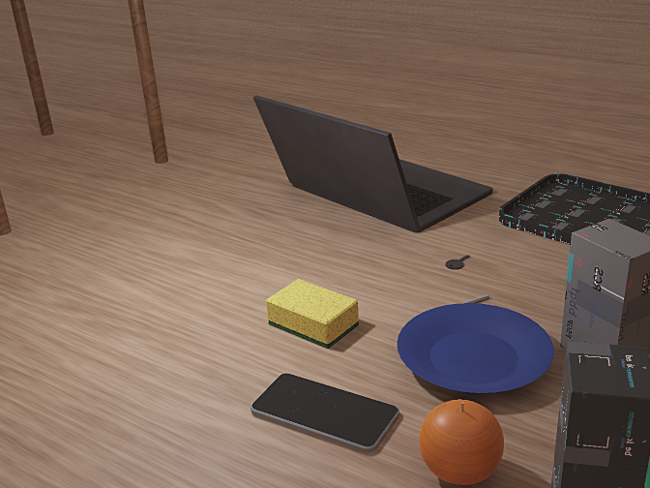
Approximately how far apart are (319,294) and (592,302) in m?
0.350

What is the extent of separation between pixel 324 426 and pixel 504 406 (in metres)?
0.207

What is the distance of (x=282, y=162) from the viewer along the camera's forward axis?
143.8 centimetres

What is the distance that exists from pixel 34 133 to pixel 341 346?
117.4 cm

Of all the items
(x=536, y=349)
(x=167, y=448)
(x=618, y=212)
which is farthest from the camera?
(x=618, y=212)

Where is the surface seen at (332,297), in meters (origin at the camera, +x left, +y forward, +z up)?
(-0.010, 1.031, -0.072)

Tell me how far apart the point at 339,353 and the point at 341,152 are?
0.403 metres

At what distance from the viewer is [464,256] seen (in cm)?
119.1

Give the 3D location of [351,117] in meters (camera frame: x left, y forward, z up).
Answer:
(-0.063, 1.828, 0.299)

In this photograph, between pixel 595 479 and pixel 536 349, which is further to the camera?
pixel 536 349

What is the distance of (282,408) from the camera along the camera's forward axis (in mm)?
884

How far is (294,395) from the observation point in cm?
90.3

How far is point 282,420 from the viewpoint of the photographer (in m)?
0.867

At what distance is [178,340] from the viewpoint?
3.392 feet

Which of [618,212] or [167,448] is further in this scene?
[618,212]

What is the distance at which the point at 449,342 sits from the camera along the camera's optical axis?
987 millimetres

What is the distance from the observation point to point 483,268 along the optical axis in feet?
3.798
